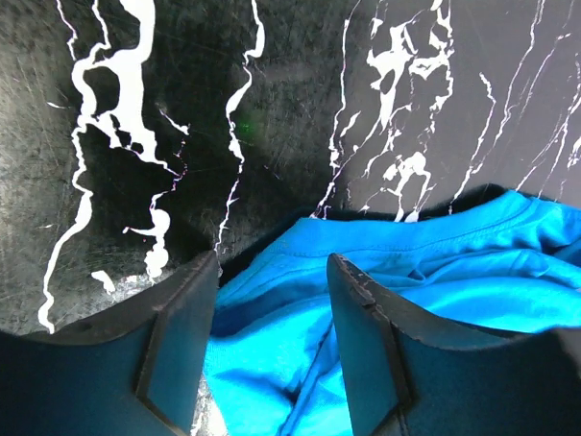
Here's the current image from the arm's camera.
**With respect to the gripper, is the cloth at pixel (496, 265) located on the left or on the right?**
Pretty sure it's right.

**how far forward along the approach axis is the cloth relative to the finger tips**
About 4.0 cm.

